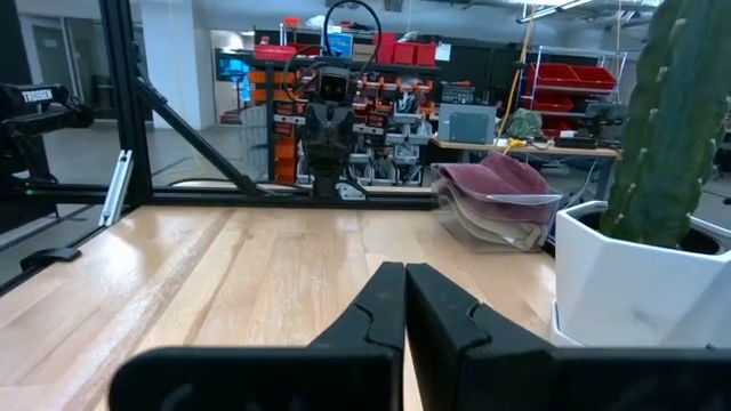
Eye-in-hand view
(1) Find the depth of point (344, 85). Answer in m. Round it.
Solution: roughly 0.58 m
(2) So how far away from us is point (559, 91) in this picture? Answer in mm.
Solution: roughly 4789 mm
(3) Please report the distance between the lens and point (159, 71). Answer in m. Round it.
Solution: roughly 4.62 m
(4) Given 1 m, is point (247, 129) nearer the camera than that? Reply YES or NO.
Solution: NO
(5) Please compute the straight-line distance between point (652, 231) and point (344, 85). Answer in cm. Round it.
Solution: roughly 45 cm
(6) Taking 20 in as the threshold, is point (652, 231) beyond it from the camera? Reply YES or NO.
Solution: NO
